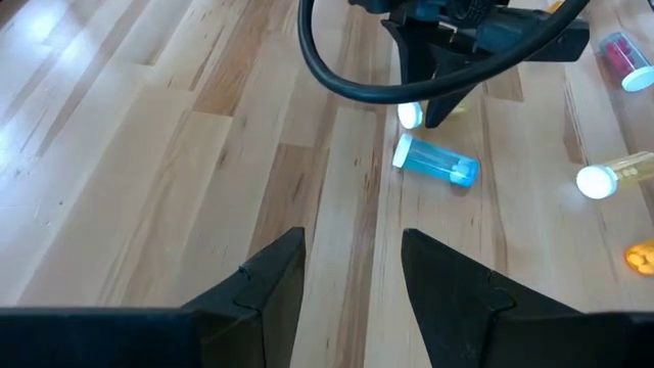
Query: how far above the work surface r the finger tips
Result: 12.3 centimetres
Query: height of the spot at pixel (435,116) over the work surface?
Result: 2.6 centimetres
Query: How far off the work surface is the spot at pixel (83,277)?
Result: 0.0 centimetres
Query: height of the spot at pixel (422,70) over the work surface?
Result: 5.1 centimetres
